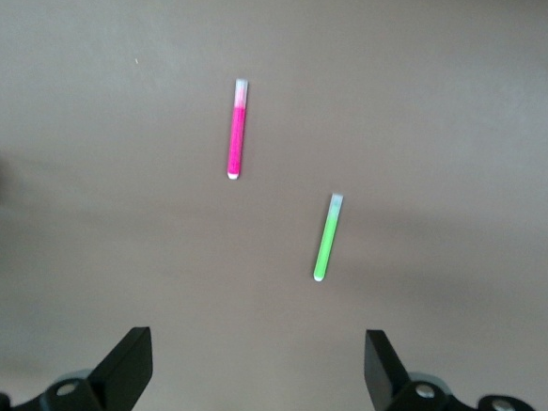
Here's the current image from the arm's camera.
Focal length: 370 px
depth at pixel (164,275) (metres) ... 0.562
sensor-to-pixel (170,361) distance (metres) ... 0.595
deeper object, pixel (289,17) vs pixel (5,341) ... pixel (5,341)
real distance pixel (524,388) to pixel (357,263) (metres) ... 0.359
pixel (170,361) to pixel (289,17) straight line (metres) ... 0.548
Euclidean distance pixel (37,392) to pixel (164,275) (metres) ... 0.315
